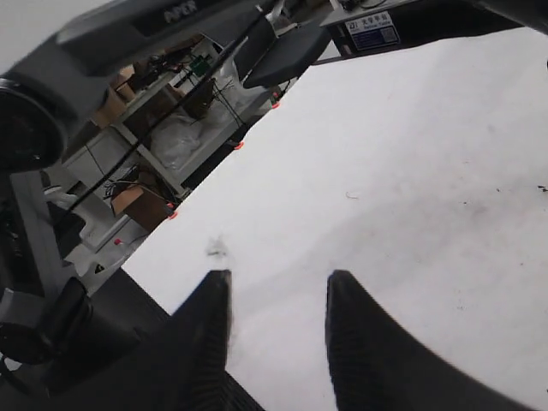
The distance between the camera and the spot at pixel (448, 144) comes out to 19.7 in.
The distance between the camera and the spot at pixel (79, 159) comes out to 102.1 in.
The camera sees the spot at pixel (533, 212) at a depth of 14.6 in.
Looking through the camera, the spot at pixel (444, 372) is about 2.8 in away.
